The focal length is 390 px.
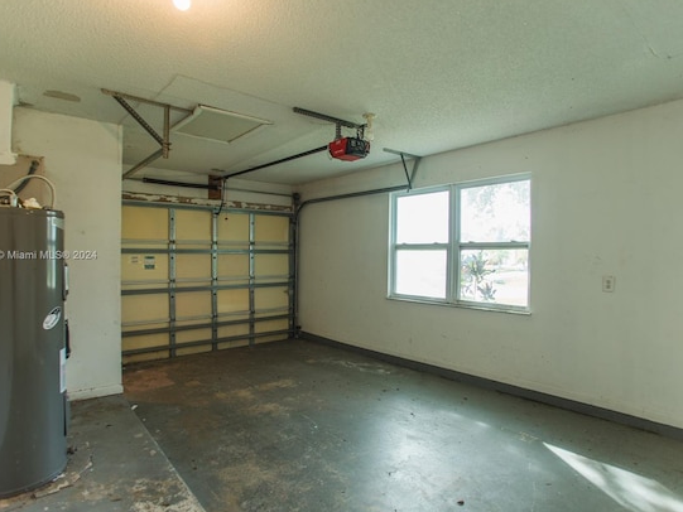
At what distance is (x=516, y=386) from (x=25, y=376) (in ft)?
12.1

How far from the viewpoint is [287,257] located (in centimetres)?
628

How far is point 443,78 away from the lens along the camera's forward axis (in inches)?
97.0

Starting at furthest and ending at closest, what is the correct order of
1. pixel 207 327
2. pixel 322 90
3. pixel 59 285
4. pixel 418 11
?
pixel 207 327
pixel 322 90
pixel 59 285
pixel 418 11

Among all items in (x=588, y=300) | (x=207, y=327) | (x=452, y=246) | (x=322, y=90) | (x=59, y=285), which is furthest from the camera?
(x=207, y=327)

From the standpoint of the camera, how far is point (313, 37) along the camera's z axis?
78.4 inches

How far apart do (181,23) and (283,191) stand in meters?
4.37

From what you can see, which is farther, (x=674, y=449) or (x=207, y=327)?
(x=207, y=327)

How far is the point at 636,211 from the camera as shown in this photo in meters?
2.99

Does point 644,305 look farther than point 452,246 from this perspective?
No

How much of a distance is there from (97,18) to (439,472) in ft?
9.97

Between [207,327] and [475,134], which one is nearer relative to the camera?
[475,134]

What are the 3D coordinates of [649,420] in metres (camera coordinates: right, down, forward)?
(2.28, 1.22, 2.91)

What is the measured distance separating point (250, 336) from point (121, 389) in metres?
2.46

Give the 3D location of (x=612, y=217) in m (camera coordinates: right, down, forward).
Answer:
(2.14, -0.30, 3.11)

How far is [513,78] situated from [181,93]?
7.16 feet

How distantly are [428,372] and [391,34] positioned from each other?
3.47 meters

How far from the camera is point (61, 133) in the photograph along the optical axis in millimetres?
3117

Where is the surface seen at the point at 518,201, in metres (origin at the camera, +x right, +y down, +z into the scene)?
(1.68, -0.52, 3.74)

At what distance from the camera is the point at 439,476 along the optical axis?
92.7 inches

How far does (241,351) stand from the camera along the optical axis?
5446 mm

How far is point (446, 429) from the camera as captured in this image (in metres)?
2.99

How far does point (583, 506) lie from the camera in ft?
6.78
